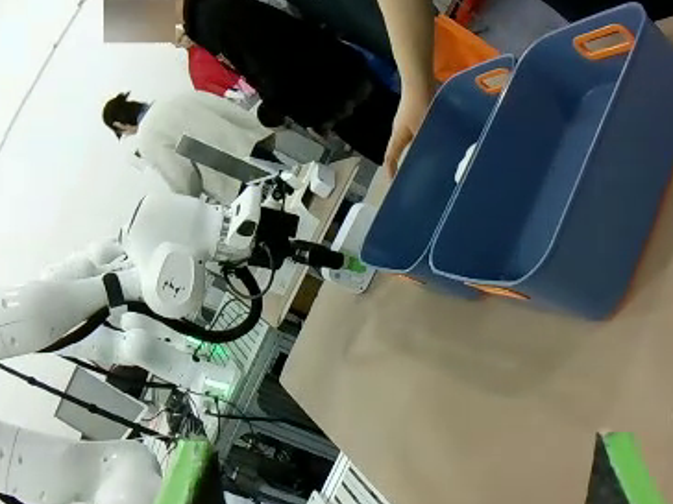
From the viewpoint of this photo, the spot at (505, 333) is 64.8cm away.
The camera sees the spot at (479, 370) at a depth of 65.7cm.
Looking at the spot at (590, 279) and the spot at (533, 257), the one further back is the spot at (533, 257).
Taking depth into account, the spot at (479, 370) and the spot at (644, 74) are 33.0cm apart.
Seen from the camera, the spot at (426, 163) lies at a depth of 87.5cm.
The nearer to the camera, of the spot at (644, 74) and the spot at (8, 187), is the spot at (644, 74).
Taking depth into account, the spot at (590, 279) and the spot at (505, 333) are 16.8cm apart.
